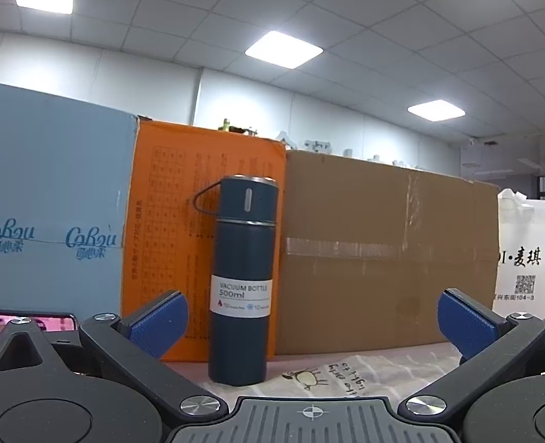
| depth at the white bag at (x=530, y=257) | 66.4 cm |
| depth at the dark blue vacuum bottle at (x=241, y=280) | 38.4 cm |
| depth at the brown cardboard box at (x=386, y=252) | 54.2 cm |
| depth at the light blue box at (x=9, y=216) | 29.4 cm |
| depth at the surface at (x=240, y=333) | 38.3 cm |
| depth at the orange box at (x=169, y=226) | 44.2 cm |
